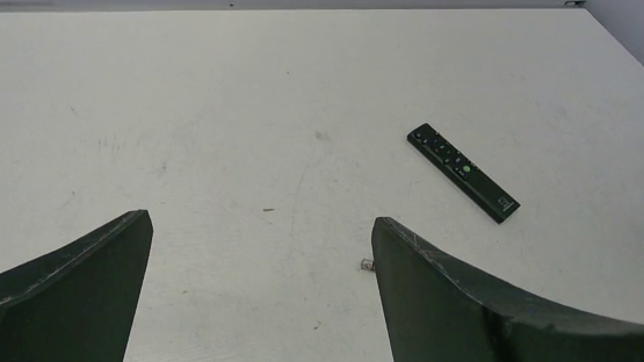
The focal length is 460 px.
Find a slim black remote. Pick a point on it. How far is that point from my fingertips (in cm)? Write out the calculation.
Where the fingertips would meet: pixel (259, 224), depth ~ 14.9 cm
Slim black remote: pixel (425, 138), depth ~ 56.8 cm
Ahead = object depth - fingertip depth = 56.8 - 14.9 = 41.9 cm
Right of the fingertips ~ 19.2 cm
Down from the fingertips ~ -5.9 cm
Total distance = sqrt(ahead**2 + right**2 + down**2) = sqrt(41.9**2 + 19.2**2 + (-5.9)**2) = 46.5 cm
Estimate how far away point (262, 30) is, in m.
0.66
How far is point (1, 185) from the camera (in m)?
0.46
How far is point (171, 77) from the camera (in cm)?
58.1
